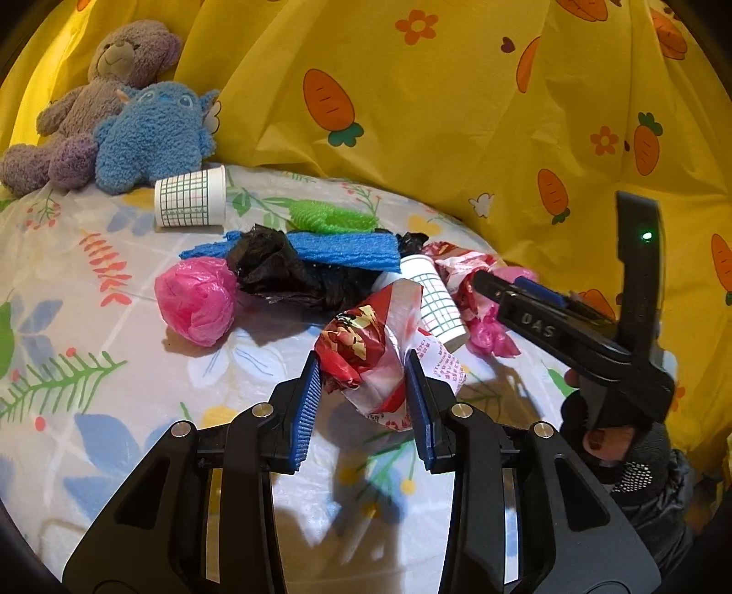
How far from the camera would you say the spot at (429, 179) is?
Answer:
479 millimeters.
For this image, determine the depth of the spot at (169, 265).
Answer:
206 millimeters.
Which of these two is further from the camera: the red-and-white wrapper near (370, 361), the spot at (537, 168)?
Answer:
The spot at (537, 168).
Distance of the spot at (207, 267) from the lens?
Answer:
150 millimeters.
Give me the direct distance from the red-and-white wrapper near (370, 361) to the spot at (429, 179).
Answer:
456 millimeters.
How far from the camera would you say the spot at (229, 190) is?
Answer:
332 millimeters.
